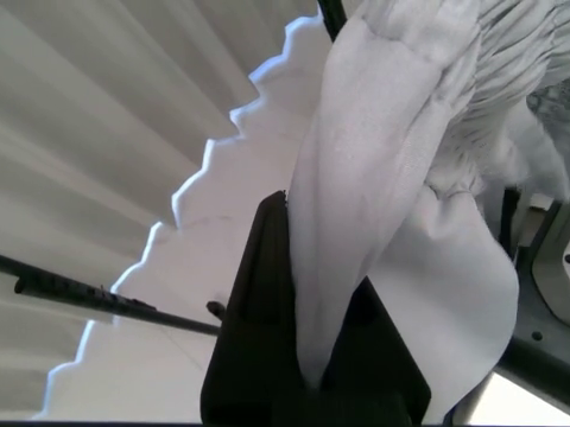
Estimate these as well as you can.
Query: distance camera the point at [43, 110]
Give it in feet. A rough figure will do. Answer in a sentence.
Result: Looking through the camera, the point at [43, 110] is about 3 ft away.
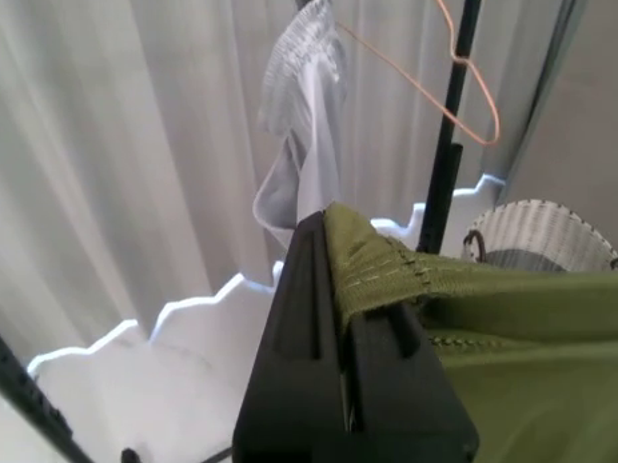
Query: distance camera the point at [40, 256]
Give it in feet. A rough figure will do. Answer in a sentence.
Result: Looking through the camera, the point at [40, 256] is about 3 ft away.
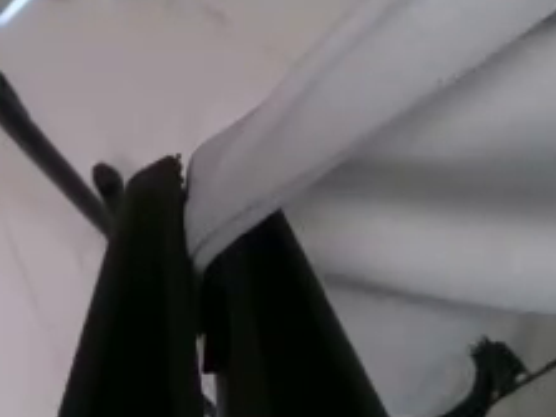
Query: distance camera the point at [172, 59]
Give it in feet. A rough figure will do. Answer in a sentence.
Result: Looking through the camera, the point at [172, 59] is about 4 ft away.
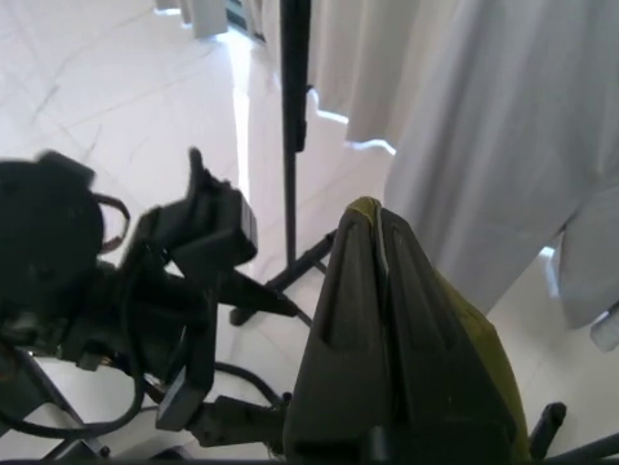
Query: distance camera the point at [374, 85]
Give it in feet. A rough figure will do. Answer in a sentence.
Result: Looking through the camera, the point at [374, 85] is about 4 ft away.
